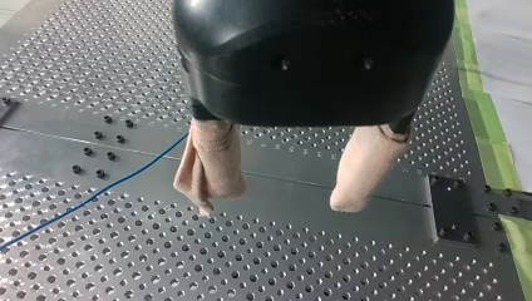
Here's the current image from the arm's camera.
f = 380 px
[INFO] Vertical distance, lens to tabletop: 39.3 cm.
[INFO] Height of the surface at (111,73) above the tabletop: 0.0 cm.
